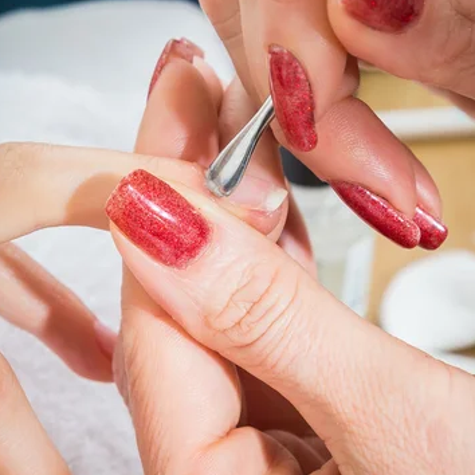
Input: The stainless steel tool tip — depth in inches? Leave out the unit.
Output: 7
